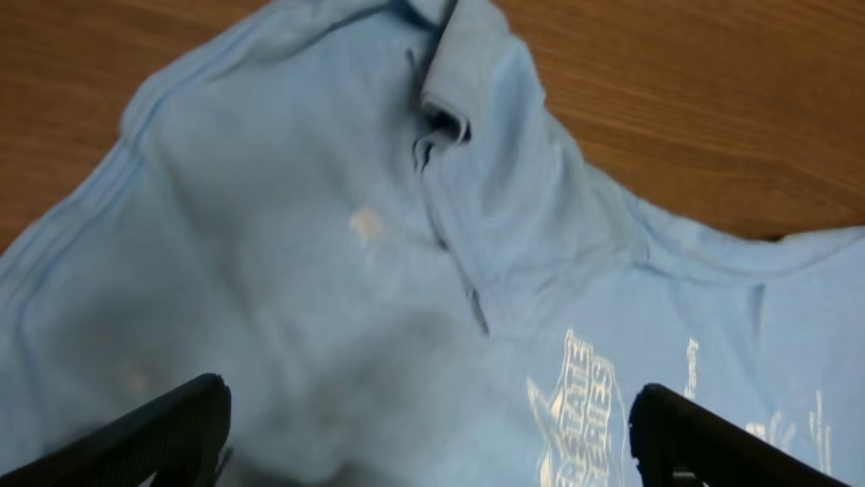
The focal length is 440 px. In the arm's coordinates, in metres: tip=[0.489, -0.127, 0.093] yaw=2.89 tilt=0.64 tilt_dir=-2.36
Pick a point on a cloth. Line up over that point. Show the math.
Cloth: pixel (343, 236)
Where the gripper would land: (349, 340)
Error right in the picture ≈ -0.004 m
Error up in the picture ≈ 0.044 m
Picture right, in the arm's axes = (cos(yaw), sin(yaw)) = (cos(2.89), sin(2.89)) = (-0.969, 0.249)
Picture up, in the arm's axes = (-sin(yaw), cos(yaw)) = (-0.249, -0.969)
Move = error right × picture right + error up × picture up = -0.004 × (-0.969, 0.249) + 0.044 × (-0.249, -0.969) = (-0.007, -0.044) m
Target = tip + move = (0.489, -0.127) + (-0.007, -0.044) = (0.482, -0.171) m
Distance to move = √((-0.007)² + (-0.044)²) = 0.045 m
Lined up before the move (within 0.02 m)? 0.045 ≥ 0.02, so no
